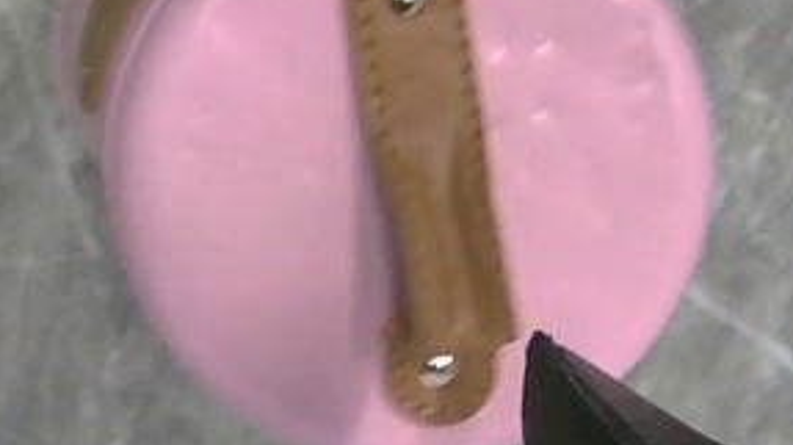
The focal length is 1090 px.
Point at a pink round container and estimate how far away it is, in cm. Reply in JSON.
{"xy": [214, 56], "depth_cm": 17.4}
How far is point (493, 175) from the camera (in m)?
0.18
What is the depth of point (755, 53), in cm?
39.9
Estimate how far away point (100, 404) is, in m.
0.37
